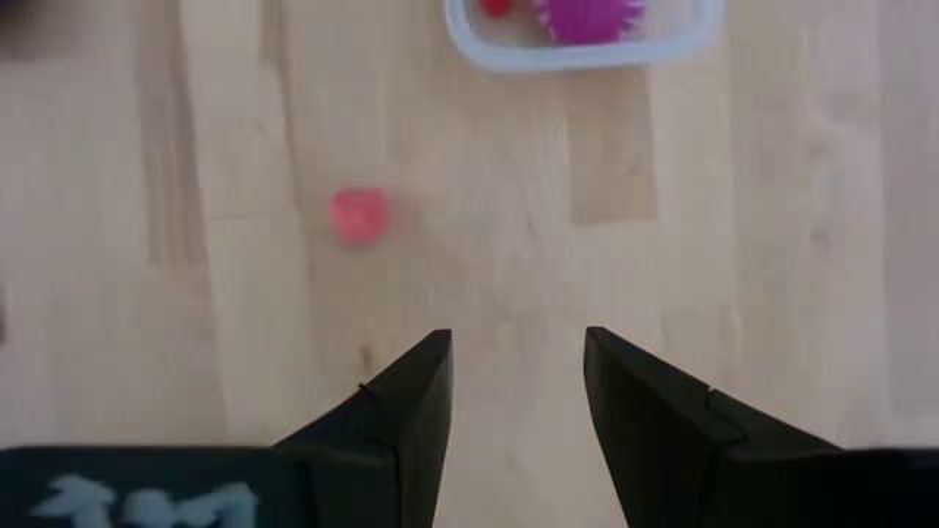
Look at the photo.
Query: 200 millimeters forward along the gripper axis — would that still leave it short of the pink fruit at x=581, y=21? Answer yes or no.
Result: no
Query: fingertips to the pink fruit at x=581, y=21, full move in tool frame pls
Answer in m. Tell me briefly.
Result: Shift 0.039 meters right, 0.085 meters up and 0.143 meters forward.
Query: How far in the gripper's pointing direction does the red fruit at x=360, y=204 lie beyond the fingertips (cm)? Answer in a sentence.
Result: In the gripper's forward direction, the gap from the tips to the red fruit at x=360, y=204 measures 13.9 centimeters.
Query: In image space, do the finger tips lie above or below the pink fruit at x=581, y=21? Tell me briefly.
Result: The finger tips appear below the pink fruit at x=581, y=21 in the picture.
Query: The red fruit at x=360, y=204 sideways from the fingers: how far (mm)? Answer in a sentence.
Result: Laterally, the red fruit at x=360, y=204 lies away from the gripper tips by 67 millimeters left.
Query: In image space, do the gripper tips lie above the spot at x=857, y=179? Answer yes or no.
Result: No.
